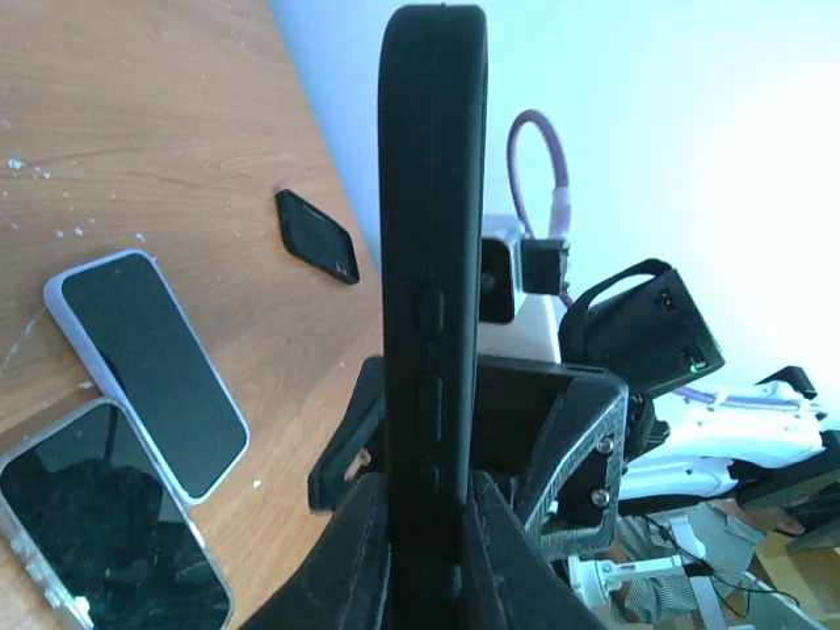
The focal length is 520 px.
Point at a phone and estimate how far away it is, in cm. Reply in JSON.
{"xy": [114, 307], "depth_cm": 28.6}
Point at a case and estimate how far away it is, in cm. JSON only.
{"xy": [21, 544], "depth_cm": 21.1}
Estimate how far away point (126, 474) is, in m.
0.26
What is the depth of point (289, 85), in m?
0.66
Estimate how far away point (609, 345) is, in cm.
27.0
